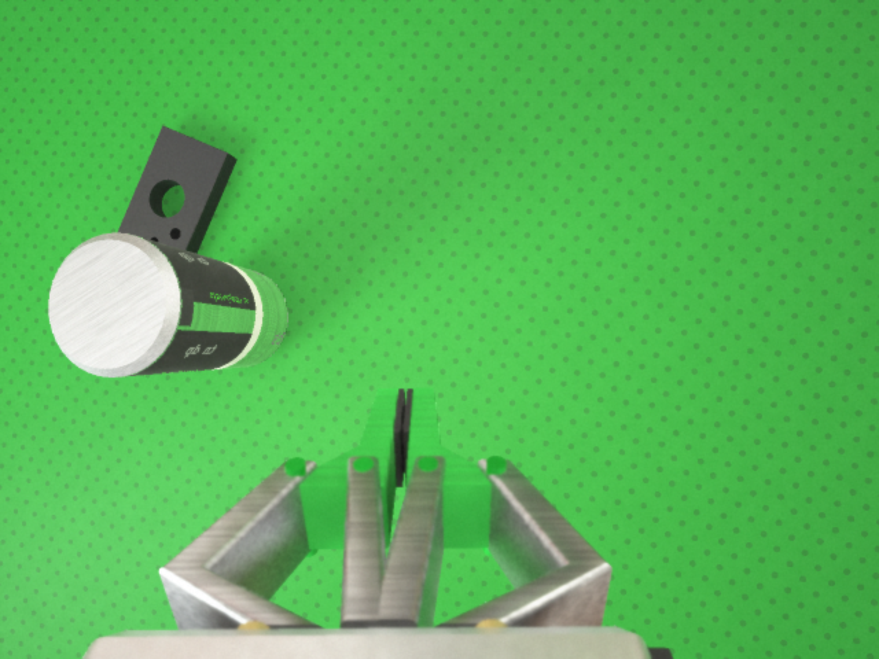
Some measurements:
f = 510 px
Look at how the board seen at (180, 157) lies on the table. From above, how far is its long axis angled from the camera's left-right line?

66 degrees.

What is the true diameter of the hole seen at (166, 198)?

1 inch.

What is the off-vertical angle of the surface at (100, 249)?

89 degrees.

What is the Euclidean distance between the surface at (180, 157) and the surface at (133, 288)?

6 inches.

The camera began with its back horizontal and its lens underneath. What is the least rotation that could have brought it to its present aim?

8 degrees.

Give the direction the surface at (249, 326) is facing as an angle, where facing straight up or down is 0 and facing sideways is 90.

90 degrees.

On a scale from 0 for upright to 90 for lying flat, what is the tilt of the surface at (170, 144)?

90 degrees.

